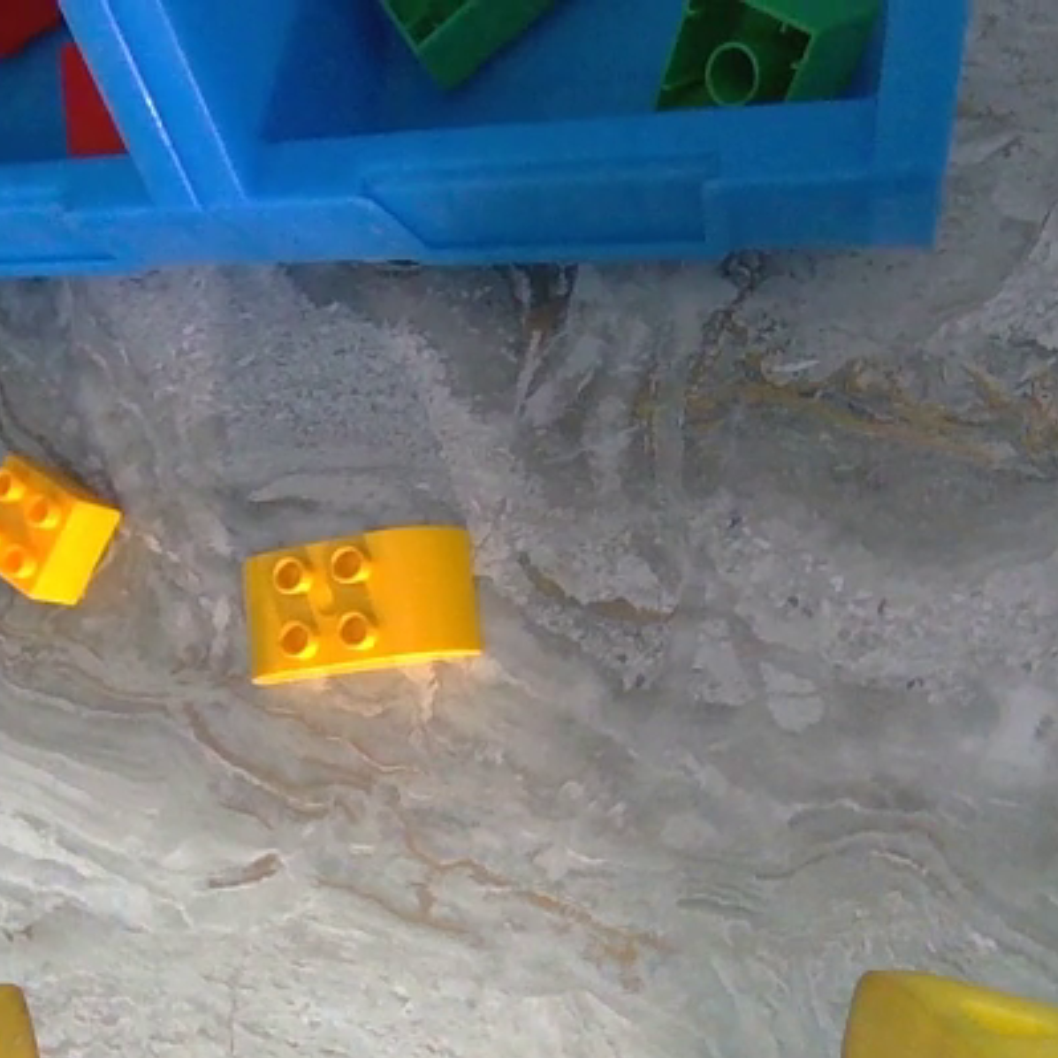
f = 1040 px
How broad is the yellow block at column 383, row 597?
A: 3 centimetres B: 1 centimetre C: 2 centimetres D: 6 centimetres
A
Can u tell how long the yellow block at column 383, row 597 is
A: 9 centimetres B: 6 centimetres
B
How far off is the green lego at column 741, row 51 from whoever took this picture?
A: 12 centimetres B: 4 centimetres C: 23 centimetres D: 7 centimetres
C
